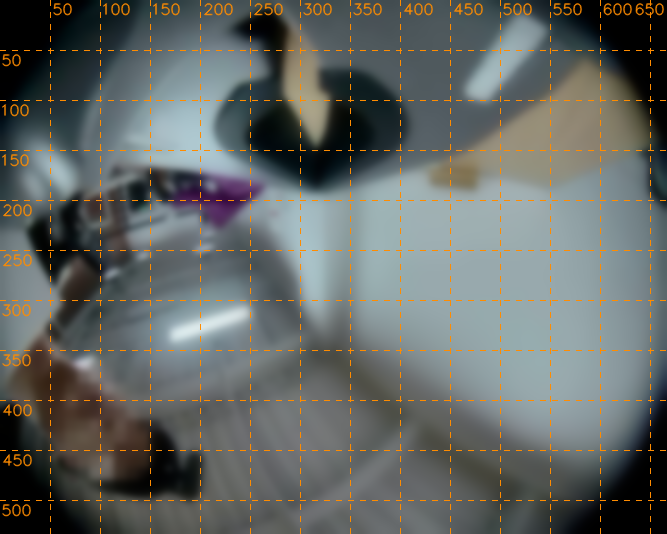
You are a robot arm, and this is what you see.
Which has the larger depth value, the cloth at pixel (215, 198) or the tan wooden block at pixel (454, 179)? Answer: The tan wooden block
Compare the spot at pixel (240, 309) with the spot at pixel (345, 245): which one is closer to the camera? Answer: The spot at pixel (345, 245)
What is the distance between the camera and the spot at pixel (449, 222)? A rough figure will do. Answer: Roughly 0.7 metres
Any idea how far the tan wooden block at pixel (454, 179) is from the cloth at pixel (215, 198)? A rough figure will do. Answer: Roughly 0.8 metres
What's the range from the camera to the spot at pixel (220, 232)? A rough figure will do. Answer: Roughly 3.8 metres
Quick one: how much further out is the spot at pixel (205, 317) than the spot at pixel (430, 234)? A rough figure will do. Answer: Roughly 1.4 metres
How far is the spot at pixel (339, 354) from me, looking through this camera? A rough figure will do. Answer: Roughly 1.7 metres
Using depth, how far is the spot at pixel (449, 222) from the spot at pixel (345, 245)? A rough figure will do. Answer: Roughly 0.8 metres
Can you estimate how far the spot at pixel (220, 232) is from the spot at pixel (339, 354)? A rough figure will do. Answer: Roughly 4.2 metres
